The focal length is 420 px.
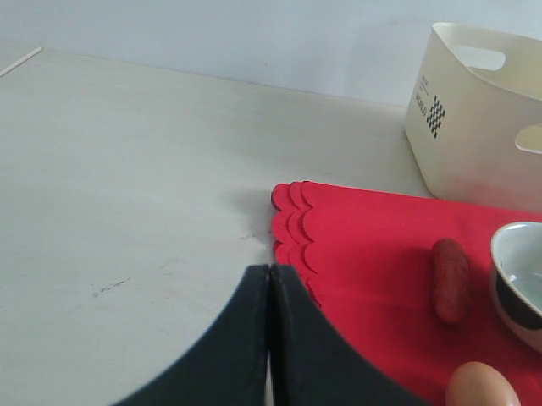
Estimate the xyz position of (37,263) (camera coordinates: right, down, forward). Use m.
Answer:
(-0.177, 0.061, 0.322)

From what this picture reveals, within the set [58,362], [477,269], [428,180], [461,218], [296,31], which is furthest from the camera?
[296,31]

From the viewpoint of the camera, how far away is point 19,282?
30.5 centimetres

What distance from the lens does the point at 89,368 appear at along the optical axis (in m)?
0.262

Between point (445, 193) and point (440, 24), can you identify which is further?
point (440, 24)

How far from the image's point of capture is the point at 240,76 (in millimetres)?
659

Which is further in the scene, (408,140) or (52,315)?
(408,140)

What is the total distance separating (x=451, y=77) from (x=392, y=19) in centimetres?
21.2

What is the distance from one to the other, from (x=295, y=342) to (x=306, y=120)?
20.59 inches

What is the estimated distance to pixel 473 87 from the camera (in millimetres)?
392

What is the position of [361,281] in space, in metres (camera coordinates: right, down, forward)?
(0.075, 0.079, 0.341)

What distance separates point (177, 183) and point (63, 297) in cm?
16.0

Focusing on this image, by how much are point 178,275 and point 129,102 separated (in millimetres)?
306

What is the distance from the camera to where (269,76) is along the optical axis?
0.656 m

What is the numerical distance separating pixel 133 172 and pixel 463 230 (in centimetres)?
33.4

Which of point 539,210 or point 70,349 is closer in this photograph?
point 70,349

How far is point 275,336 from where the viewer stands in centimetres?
9.6

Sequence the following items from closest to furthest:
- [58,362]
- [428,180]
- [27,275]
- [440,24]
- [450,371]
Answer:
[58,362], [450,371], [27,275], [428,180], [440,24]

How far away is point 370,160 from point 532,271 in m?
0.215

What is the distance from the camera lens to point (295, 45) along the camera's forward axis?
62.6 centimetres

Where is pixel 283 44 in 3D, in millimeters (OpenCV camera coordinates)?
(21, -210, 626)

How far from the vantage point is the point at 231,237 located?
373mm

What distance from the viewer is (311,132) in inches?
21.97
